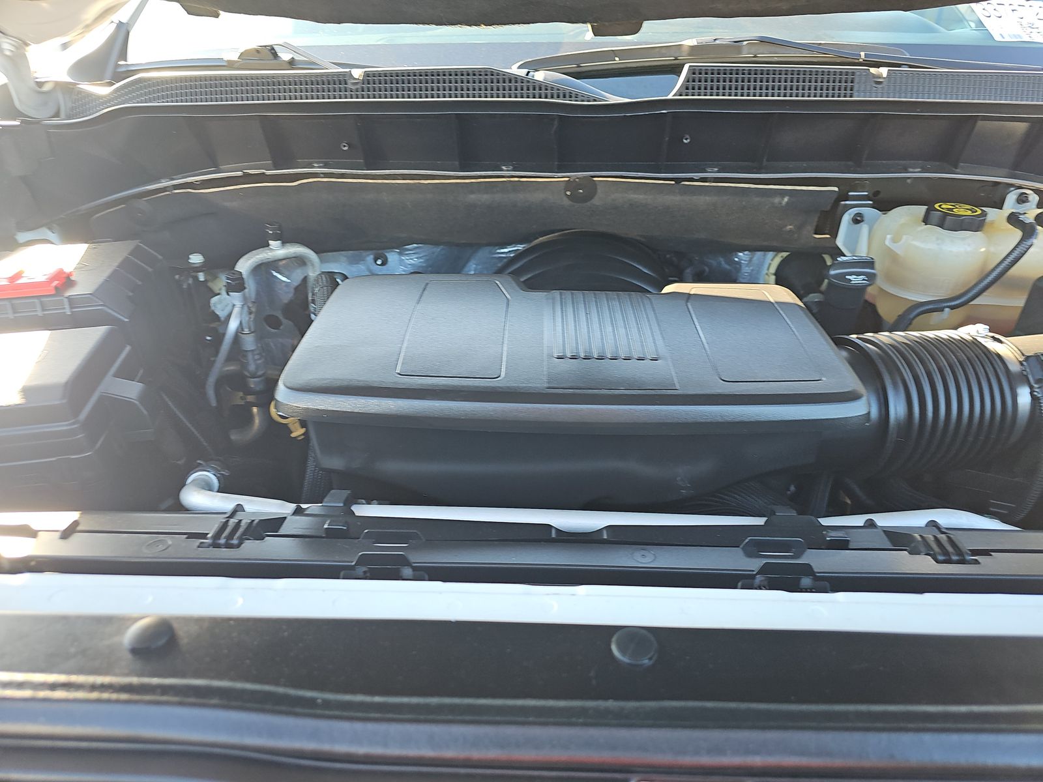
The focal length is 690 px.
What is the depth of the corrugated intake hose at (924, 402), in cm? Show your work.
Endpoints: (837, 342), (1034, 413)
True span ≈ 21.2 cm
Apparent span = √((1034 − 837)² + (413 − 342)²) = 209 px
Distance from the camera = focal length × true span / apparent span = 690 × 21.2 / 209 = 70.0 cm
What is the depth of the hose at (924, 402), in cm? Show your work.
Endpoints: (837, 340), (1026, 431)
True span ≈ 21.2 cm
Apparent span = √((1026 − 837)² + (431 − 340)²) = 210 px
Distance from the camera = focal length × true span / apparent span = 690 × 21.2 / 210 = 69.7 cm
